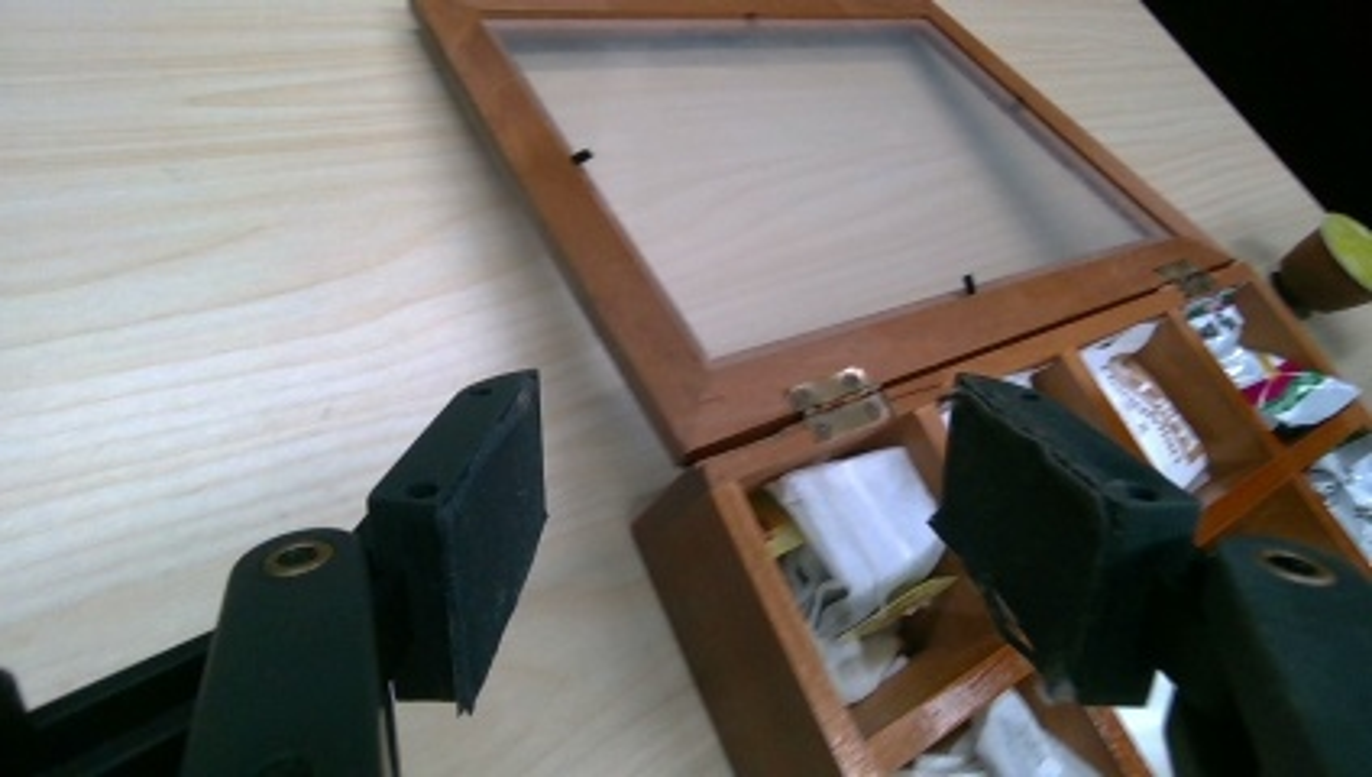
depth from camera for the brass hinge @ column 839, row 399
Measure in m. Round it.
Roughly 0.17 m.
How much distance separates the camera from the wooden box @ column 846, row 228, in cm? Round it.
Roughly 28 cm.
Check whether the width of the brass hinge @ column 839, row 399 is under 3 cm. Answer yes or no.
Yes.
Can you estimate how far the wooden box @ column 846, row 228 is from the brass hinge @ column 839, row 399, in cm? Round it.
Roughly 13 cm.
